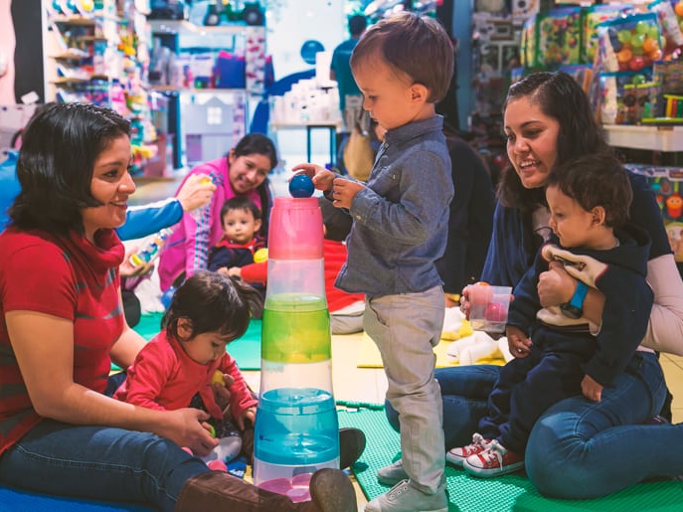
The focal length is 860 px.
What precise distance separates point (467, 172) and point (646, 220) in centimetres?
186

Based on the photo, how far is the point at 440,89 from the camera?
1.95 metres

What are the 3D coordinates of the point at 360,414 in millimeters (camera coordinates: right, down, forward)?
(61, 509, 2773)

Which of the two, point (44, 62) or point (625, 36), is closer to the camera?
point (625, 36)

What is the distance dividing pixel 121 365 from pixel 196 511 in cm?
74

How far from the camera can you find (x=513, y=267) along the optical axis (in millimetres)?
2579

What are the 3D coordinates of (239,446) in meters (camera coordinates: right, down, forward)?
(-0.29, 0.53, 2.40)

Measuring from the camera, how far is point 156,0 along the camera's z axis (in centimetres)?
1159

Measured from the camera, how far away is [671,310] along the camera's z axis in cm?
218

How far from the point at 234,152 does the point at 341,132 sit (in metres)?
3.23

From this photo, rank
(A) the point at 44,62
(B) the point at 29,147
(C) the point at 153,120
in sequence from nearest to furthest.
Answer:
(B) the point at 29,147 < (A) the point at 44,62 < (C) the point at 153,120

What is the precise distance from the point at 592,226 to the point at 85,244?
4.02 ft

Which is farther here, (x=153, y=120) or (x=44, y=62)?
(x=153, y=120)

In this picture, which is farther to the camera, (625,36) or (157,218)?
(625,36)

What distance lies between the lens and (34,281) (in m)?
1.89

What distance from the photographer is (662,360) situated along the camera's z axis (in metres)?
3.46

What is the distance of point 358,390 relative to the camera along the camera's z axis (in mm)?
3060

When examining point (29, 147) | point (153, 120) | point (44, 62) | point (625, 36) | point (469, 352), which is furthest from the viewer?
point (153, 120)

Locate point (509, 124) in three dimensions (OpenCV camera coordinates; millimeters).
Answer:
(449, -351, 2308)

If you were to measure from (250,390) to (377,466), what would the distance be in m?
0.49

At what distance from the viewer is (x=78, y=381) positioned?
2052 mm

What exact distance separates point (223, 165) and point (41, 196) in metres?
2.53

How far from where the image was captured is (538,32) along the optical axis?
6.88 meters
